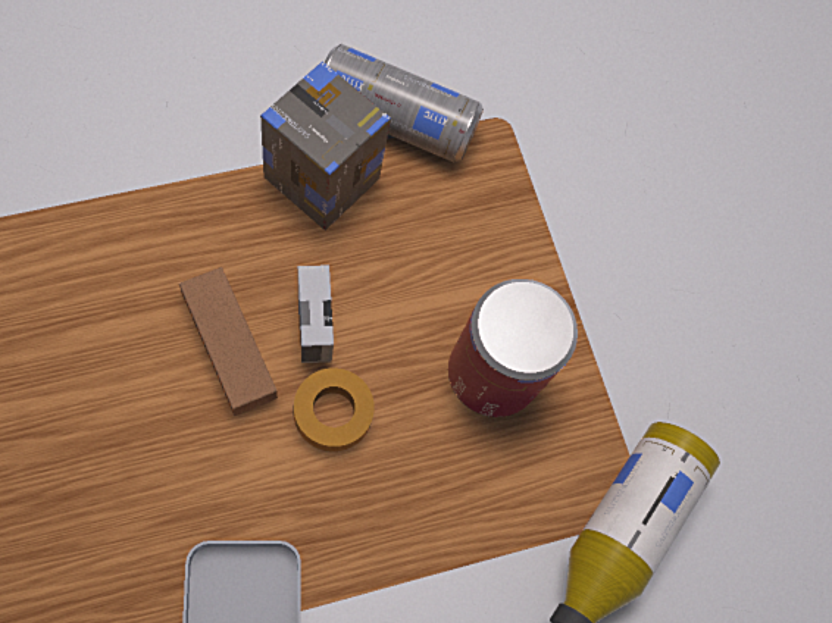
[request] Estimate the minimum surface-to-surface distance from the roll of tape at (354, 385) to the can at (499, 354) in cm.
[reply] 6.4
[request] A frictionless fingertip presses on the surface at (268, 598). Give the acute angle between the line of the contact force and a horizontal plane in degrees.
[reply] 90
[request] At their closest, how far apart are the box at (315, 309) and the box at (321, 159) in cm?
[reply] 4.9
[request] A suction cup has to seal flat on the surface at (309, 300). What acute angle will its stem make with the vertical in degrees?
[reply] 0
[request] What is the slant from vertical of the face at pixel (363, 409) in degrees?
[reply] 89
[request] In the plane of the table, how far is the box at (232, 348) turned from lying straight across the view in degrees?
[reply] 64
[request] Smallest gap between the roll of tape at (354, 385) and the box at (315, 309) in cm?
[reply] 1.1
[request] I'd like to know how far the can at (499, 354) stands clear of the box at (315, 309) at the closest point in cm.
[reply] 9.2
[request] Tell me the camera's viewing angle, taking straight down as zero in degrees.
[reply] 22
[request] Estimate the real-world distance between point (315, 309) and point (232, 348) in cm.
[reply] 7.0
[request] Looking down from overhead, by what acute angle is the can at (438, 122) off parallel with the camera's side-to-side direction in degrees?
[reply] 23
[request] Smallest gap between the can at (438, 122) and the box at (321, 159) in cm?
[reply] 0.9
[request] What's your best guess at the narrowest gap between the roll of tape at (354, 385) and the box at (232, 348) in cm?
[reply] 1.4
